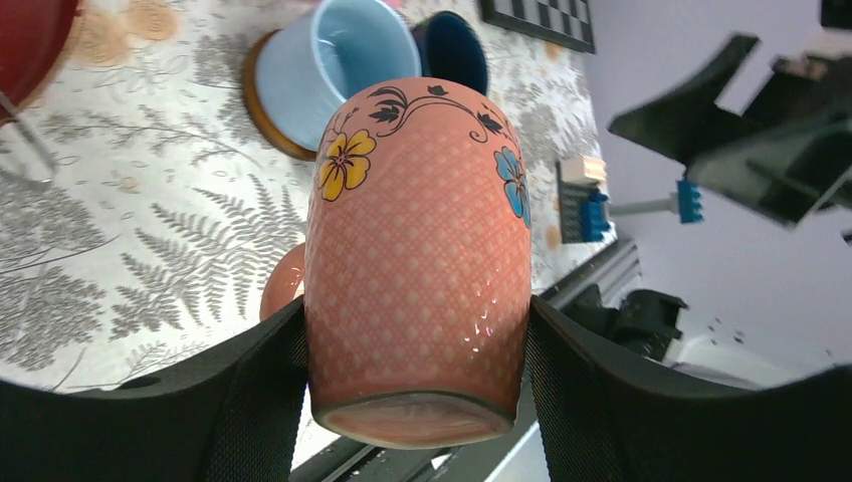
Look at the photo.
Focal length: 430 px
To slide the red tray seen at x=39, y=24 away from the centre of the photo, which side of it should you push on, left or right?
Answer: right
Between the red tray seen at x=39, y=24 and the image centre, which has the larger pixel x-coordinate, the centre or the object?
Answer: the centre
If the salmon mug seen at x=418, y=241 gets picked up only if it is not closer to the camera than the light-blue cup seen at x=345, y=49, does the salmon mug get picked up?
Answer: no
